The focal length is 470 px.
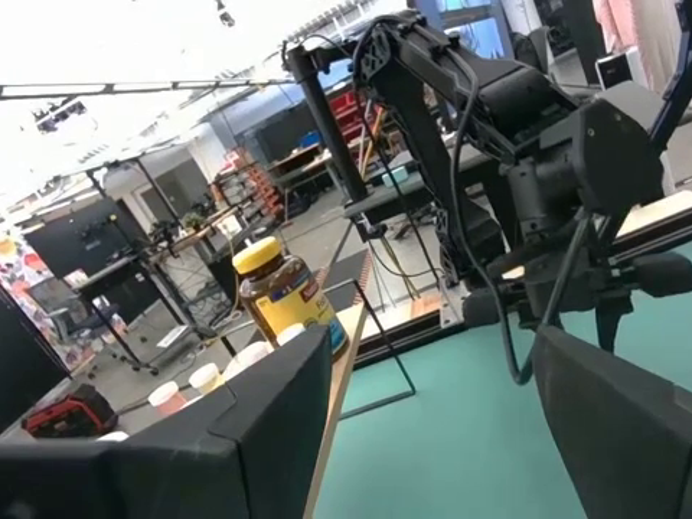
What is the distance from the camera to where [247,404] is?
69mm

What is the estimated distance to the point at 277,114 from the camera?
482.6 cm

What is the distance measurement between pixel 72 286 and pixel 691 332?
14.192 ft

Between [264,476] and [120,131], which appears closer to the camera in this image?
[264,476]

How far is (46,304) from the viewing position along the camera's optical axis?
393.9 cm

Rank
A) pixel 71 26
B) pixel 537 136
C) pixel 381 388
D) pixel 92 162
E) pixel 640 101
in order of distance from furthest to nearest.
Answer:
pixel 92 162 > pixel 71 26 > pixel 640 101 > pixel 381 388 > pixel 537 136

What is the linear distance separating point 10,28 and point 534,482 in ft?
13.306

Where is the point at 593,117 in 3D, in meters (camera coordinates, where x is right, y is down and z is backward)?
(0.166, -0.096, -0.299)

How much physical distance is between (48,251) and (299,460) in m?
4.435

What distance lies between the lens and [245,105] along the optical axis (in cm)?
475.7

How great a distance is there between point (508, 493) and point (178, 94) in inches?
191.86

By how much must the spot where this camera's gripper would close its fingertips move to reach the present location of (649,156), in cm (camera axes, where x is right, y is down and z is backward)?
(19.0, -9.2, -19.6)

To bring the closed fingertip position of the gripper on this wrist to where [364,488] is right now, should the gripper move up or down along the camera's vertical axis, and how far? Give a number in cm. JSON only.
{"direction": "down", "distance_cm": 23.1}

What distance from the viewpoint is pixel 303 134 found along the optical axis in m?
4.919

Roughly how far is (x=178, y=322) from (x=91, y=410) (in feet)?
2.980

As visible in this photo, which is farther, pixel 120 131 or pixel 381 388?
pixel 120 131

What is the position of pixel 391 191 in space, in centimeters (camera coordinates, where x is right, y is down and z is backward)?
(11.4, -16.7, -114.1)

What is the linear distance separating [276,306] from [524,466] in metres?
0.283

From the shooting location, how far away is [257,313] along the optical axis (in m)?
0.484

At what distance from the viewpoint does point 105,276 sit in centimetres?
392.4

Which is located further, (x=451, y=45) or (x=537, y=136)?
(x=451, y=45)

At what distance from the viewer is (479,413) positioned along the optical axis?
1.696ft

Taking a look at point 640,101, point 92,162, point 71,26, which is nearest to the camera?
point 640,101

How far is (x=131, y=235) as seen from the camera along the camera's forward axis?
13.324 ft

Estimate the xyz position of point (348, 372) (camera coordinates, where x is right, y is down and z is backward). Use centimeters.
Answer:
(0.3, 11.2, -46.4)

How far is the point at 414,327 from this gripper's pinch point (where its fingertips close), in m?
0.646

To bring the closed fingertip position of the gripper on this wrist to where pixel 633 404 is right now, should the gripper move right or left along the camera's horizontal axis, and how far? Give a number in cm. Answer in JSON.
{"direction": "right", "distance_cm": 2.1}
